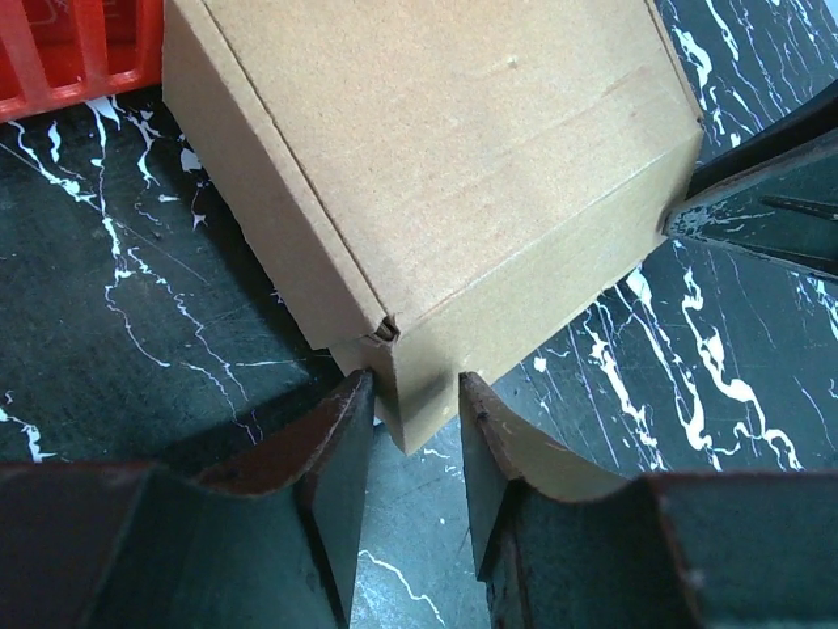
As seen from the wrist camera, should the basket @ 45,32 be pushed left or right so that it lines up with the gripper?

right

Which way in the image, up or down, should the robot move the basket @ 45,32 to put it at the box @ 440,171?

down

Which is it in the photo: is the basket @ 45,32 to the left or to the right of the box @ 440,171?

left

